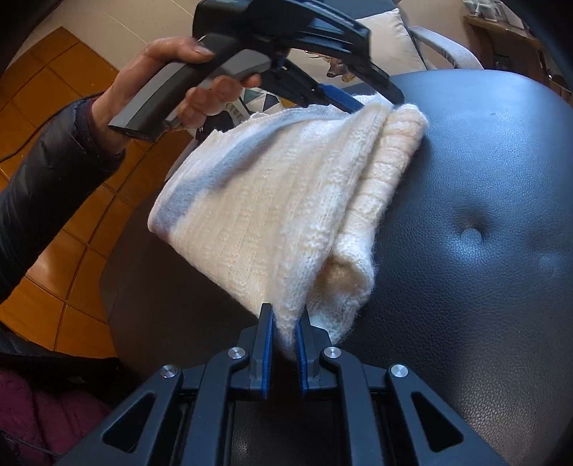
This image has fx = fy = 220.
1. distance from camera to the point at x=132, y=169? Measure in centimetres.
~114.5 cm
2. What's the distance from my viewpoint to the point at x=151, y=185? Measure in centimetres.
~126.4 cm
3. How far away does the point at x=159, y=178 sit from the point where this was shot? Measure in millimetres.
~1312 mm
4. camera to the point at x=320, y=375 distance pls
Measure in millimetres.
~66 mm
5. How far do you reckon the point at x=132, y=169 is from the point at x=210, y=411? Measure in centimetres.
~157.4 cm
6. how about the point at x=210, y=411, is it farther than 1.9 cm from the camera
yes
